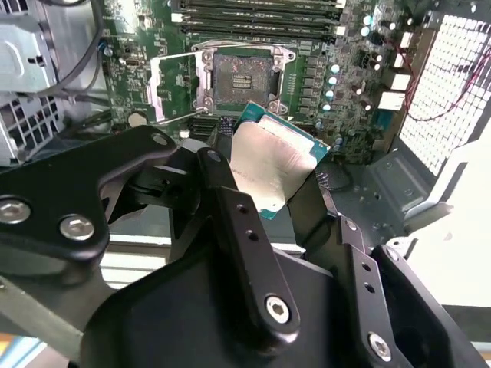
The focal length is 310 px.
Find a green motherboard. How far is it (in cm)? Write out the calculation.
Location: (301, 57)
Edges: (107, 81), (380, 81)
Apparent span = 380 − 107 = 273 px
Actual span ≈ 28.4 cm
Depth = focal length × actual span / apparent span = 310 × 28.4 / 273 = 32.2 cm
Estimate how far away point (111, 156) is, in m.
0.084
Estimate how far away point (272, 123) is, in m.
0.137
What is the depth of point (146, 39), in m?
0.294
